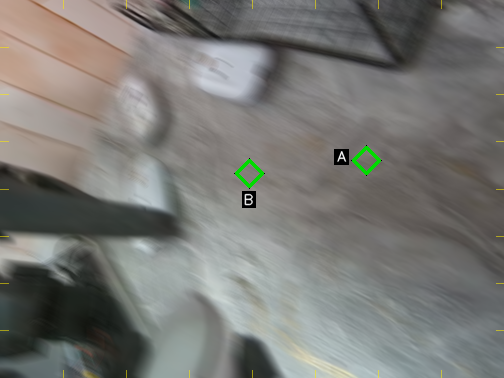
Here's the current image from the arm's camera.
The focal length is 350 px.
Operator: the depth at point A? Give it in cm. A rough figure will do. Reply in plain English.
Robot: By my estimate, point A is 26 cm from the camera.
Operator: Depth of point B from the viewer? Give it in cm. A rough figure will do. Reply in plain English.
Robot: Seen from the camera, point B lies at a depth of 33 cm.
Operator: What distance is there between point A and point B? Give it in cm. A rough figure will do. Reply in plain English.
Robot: Straight-line distance, point A to point B: 11 cm.
